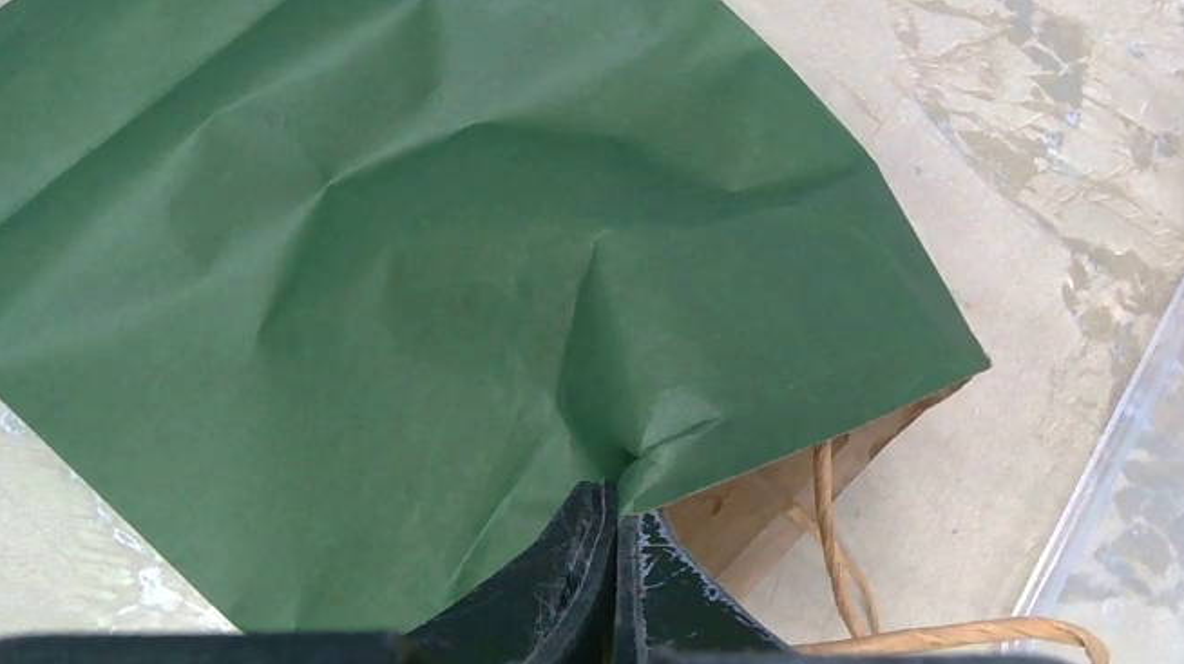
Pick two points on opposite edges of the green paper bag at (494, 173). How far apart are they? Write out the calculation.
Physical span ≈ 28.2 cm
Edges: (1, 394), (770, 51)
Apparent span = √((770 - 1)² + (394 - 51)²) = 842 px
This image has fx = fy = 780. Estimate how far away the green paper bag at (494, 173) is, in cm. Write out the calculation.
Depth = focal length × physical span / apparent span = 780 × 28.2 / 842 = 26.1 cm
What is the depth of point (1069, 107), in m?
0.380
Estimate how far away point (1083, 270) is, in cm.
37.0
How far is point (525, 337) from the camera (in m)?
0.242
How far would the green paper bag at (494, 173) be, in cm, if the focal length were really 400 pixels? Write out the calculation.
Depth = focal length × physical span / apparent span = 400 × 28.2 / 842 = 13.4 cm
